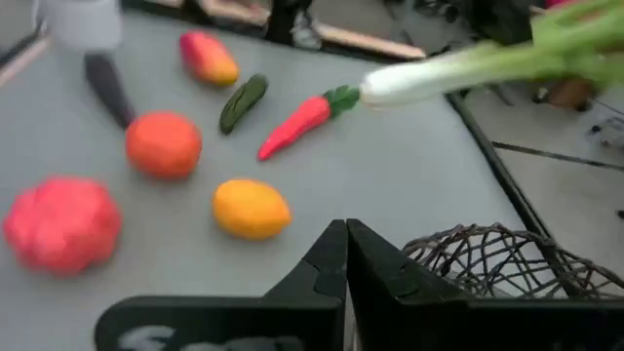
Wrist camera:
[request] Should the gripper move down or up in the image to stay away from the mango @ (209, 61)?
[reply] down
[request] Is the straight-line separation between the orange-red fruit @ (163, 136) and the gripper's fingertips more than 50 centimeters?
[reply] nope
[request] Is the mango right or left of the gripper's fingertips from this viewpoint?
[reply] left
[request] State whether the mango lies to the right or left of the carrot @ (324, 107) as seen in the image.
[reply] left
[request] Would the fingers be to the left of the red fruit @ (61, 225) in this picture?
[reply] nope
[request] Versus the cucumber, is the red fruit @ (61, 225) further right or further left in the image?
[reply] left
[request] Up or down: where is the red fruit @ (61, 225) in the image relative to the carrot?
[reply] down
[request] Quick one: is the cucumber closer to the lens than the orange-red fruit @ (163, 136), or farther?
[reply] farther
